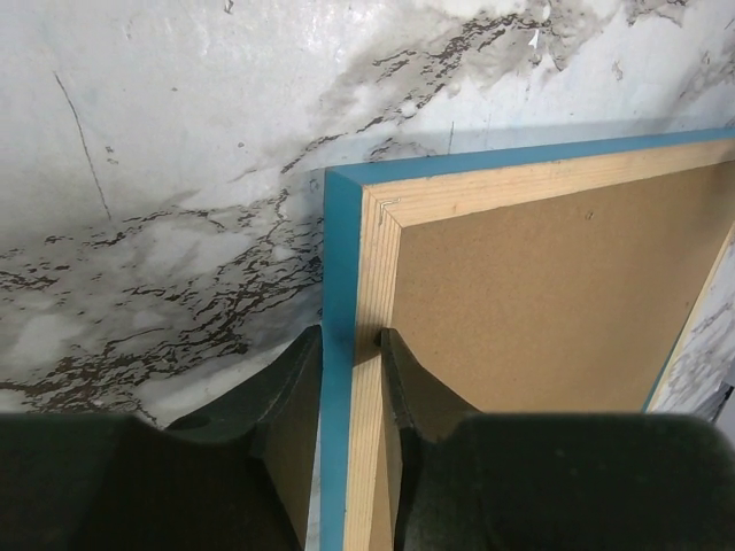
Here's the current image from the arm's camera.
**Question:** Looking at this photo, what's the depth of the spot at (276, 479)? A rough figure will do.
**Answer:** 0.08 m.

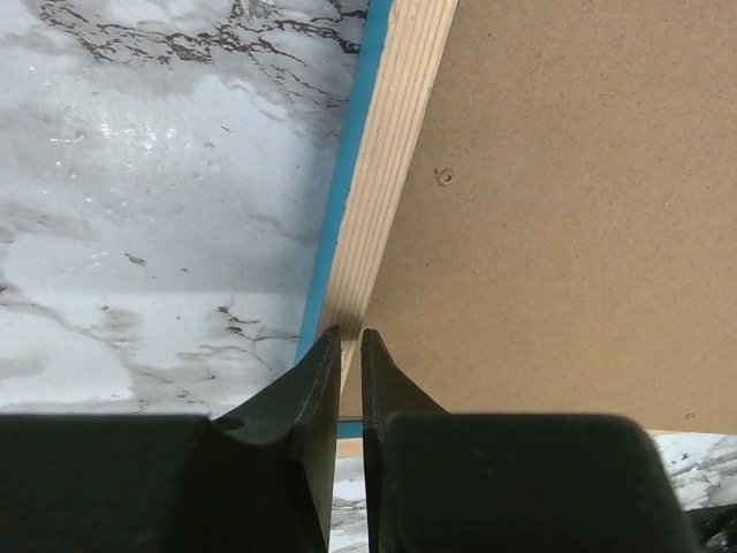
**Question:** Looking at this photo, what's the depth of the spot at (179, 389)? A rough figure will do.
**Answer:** 0.18 m.

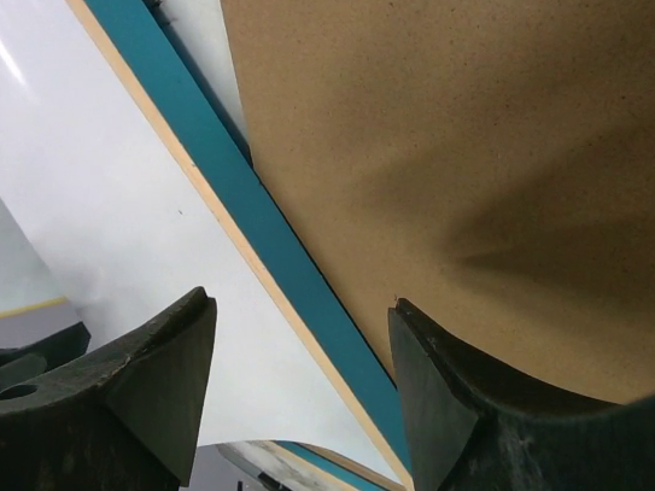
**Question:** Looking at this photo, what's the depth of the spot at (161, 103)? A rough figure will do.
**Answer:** 0.18 m.

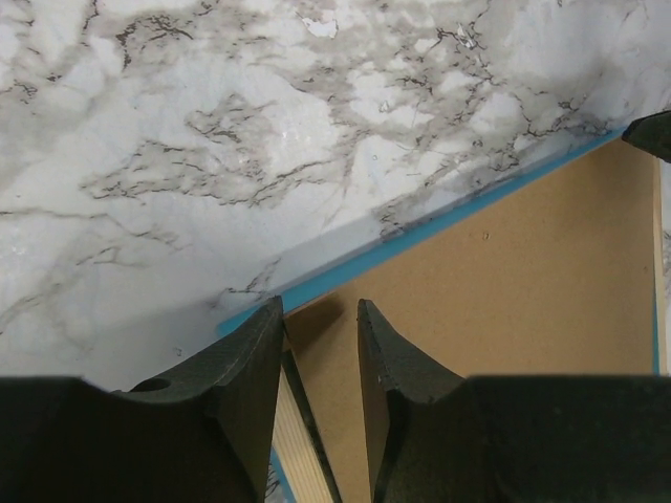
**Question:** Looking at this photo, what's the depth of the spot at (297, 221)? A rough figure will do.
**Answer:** 0.18 m.

